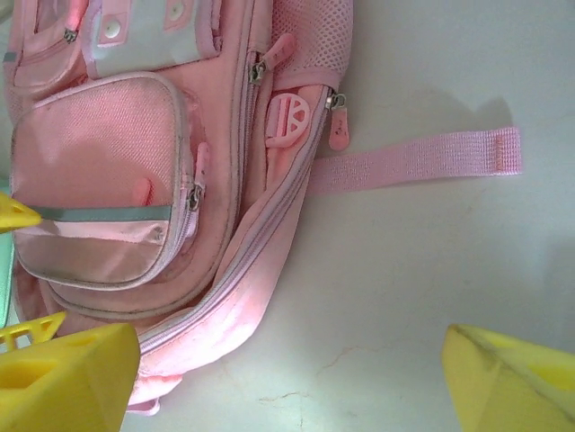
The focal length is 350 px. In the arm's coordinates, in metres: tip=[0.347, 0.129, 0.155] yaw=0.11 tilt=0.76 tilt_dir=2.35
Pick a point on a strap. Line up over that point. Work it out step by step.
Strap: pixel (413, 157)
Where the gripper would land: (406, 294)
Gap right in the picture ≈ 0.007 m
Gap up in the picture ≈ 0.084 m
Picture right, in the arm's axes = (cos(yaw), sin(yaw)) = (cos(0.11), sin(0.11)) = (0.994, 0.110)
Picture up, in the arm's axes = (-sin(yaw), cos(yaw)) = (-0.110, 0.994)
Move = gap right × picture right + gap up × picture up = 0.007 × (0.994, 0.110) + 0.084 × (-0.110, 0.994) = (-0.002, 0.084) m
Goal = tip + move = (0.347, 0.129) + (-0.002, 0.084) = (0.345, 0.213) m
Length of the move = √((-0.002)² + 0.084²) = 0.084 m
Lined up before moving (within 0.02 m)? 0.084 ≥ 0.02, so no
